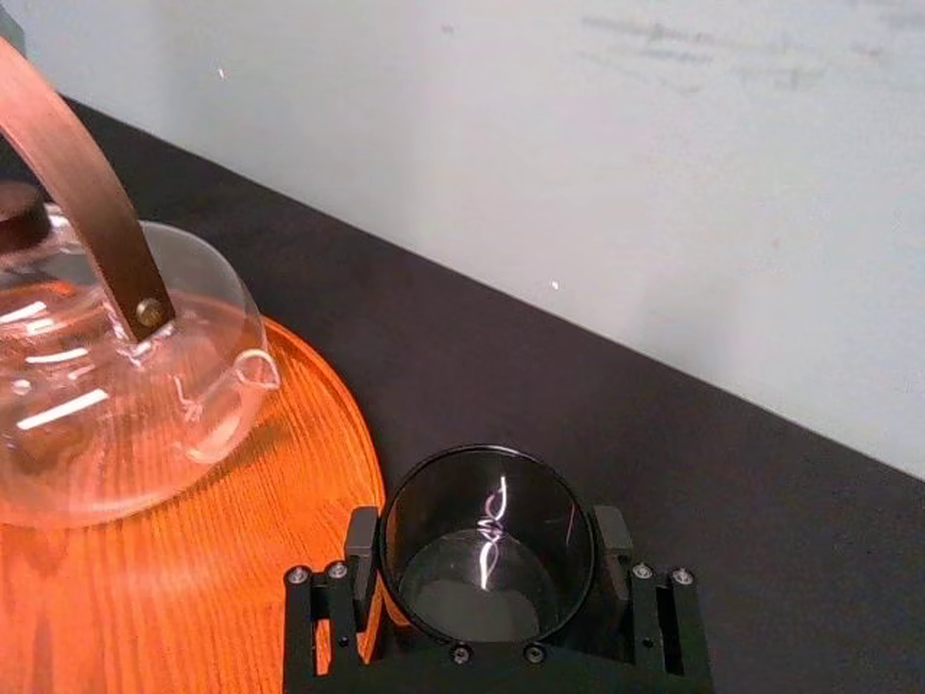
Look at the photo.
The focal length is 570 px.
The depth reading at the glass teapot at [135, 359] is 21 cm.
